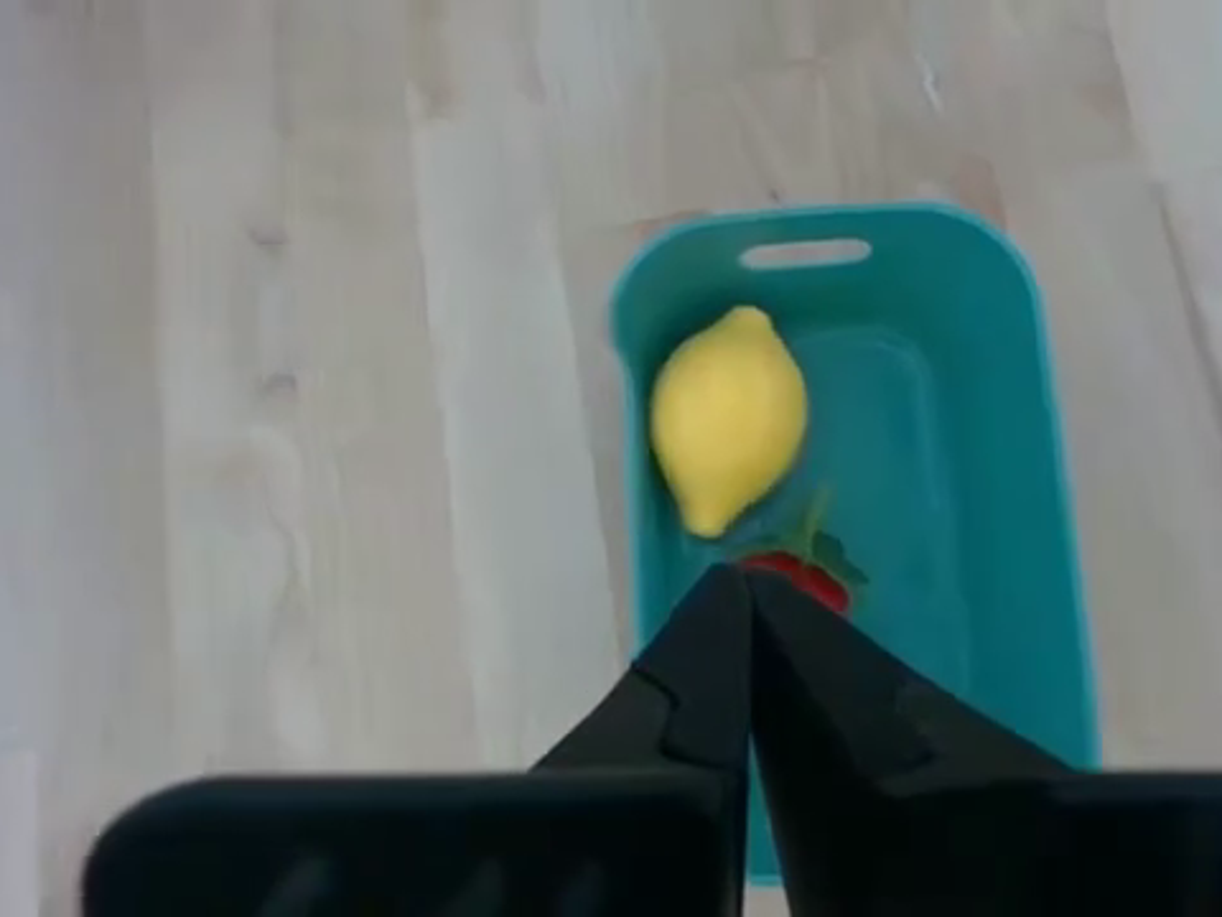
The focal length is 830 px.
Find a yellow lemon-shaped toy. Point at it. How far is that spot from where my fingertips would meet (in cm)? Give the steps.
Where the fingertips would meet: pixel (752, 610), depth ≈ 11.0 cm
Yellow lemon-shaped toy: pixel (729, 385), depth ≈ 21.5 cm
Forward = object depth - fingertip depth = 21.5 - 11.0 = 10.5 cm
Right of the fingertips ≈ 0.4 cm
Down from the fingertips ≈ -4.0 cm
Distance = √(forward² + right² + down²) = √(10.5² + 0.4² + (-4.0)²) = 11.2 cm
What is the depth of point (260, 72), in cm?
28.6
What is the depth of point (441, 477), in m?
0.258
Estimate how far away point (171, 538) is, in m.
0.262
